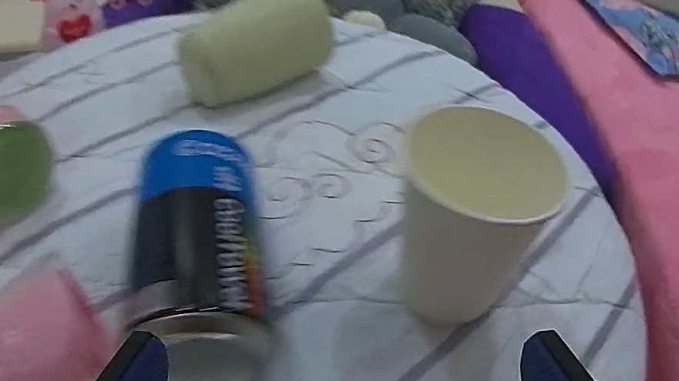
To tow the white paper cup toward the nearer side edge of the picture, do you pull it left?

no

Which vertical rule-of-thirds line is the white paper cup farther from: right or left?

left

